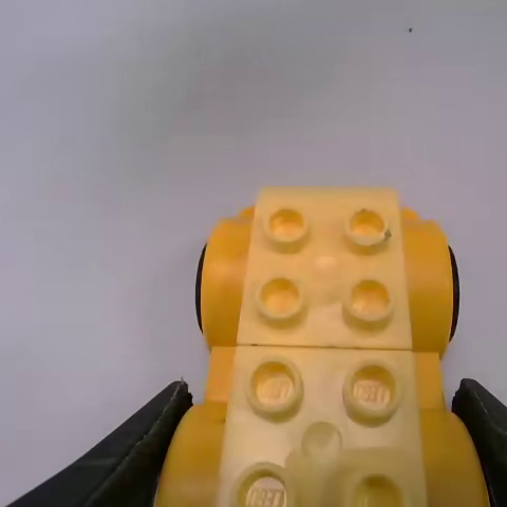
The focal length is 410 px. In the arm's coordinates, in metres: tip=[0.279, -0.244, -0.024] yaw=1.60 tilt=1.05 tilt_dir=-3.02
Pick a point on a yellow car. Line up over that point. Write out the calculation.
Yellow car: pixel (325, 270)
Where the gripper would land: (314, 407)
Error right in the image ≈ 0.008 m
Error up in the image ≈ 0.019 m
Image right, in the arm's axes = (cos(yaw), sin(yaw)) = (cos(1.60), sin(1.60)) = (-0.029, 1.000)
Image up, in the arm's axes = (-sin(yaw), cos(yaw)) = (-1.000, -0.029)
Move = error right · image right + error up · image up = 0.008 · (-0.029, 1.000) + 0.019 · (-1.000, -0.029) = (-0.019, 0.007) m
New position = tip + move = (0.279, -0.244) + (-0.019, 0.007) = (0.260, -0.237) m
Length of the move = √((-0.019)² + 0.007²) = 0.02025 m
Lined up already (within 0.02 m)? 0.02025 ≥ 0.02, so no
